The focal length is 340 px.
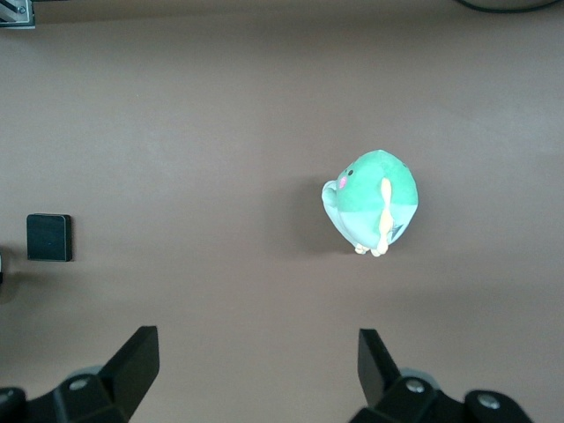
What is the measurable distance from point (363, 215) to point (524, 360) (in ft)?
1.468

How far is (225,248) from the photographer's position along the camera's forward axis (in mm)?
606

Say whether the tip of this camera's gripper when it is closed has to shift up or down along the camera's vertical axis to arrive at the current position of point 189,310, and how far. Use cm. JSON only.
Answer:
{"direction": "down", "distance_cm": 11.7}

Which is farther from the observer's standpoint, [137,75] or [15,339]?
[15,339]

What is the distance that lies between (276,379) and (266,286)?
17.3 cm

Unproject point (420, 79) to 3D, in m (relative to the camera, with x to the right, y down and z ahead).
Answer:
(0.230, -0.224, 0.571)

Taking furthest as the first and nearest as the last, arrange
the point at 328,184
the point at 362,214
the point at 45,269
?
the point at 45,269 → the point at 328,184 → the point at 362,214

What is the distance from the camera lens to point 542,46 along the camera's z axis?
1.834 feet

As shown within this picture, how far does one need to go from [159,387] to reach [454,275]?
57.3 centimetres

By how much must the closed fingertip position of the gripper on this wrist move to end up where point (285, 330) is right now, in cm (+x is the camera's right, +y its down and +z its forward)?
(1.4, 15.2, 44.7)

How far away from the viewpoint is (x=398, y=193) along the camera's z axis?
41.2cm

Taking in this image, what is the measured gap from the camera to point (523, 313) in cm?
58.9

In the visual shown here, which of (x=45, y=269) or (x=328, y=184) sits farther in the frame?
(x=45, y=269)

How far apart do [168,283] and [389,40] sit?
22.47 inches

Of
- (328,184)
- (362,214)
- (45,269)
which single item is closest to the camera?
(362,214)

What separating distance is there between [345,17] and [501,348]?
635 millimetres

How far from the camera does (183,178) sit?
600 millimetres

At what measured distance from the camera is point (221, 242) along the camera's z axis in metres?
0.605

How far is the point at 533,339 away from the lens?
1.939 ft

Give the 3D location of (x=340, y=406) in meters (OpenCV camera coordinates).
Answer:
(0.103, 0.353, 0.616)

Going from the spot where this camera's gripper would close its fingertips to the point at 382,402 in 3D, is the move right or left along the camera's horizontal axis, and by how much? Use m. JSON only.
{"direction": "right", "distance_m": 0.040}

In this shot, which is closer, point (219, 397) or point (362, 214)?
point (362, 214)

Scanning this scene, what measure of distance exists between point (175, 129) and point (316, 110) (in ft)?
0.810

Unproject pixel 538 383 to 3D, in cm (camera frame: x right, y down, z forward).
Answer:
(44.6, 30.1, 59.5)

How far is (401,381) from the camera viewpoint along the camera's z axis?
108 millimetres

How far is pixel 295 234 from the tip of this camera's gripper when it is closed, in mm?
436

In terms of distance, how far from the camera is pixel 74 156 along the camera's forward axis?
60.6 centimetres
